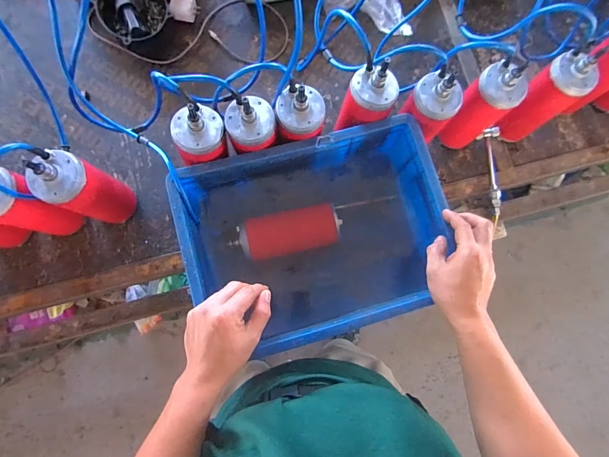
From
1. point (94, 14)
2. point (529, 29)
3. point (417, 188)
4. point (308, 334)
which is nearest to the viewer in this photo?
point (308, 334)

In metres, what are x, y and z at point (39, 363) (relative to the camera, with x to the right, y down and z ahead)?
(-1.020, 0.523, 1.273)

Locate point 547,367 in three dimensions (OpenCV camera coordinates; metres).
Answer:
(1.004, 0.573, 1.307)

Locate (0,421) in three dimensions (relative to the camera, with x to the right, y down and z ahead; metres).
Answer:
(-1.125, 0.717, 1.218)

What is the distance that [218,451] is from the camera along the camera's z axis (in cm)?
37.1

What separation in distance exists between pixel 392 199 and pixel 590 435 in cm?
147.7

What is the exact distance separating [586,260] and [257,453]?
163.7 centimetres

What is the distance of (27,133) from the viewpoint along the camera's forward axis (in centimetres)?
64.3

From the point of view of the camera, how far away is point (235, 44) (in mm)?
686

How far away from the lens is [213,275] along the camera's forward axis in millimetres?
531

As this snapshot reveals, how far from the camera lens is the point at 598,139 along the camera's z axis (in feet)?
2.208

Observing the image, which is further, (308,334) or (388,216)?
(388,216)

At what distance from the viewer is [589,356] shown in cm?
127.0

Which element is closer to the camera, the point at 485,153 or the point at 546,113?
the point at 546,113

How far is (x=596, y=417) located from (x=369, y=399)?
1495mm

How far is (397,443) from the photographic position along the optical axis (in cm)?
29.4

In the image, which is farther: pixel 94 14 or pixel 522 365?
pixel 522 365

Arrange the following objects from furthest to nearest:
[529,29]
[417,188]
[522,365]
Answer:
[522,365]
[529,29]
[417,188]

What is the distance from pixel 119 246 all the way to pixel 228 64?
0.417 meters

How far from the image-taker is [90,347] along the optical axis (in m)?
1.303

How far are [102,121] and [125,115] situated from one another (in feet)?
0.441

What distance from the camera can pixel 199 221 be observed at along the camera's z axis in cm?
52.4

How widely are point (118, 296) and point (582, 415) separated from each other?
1.891 metres
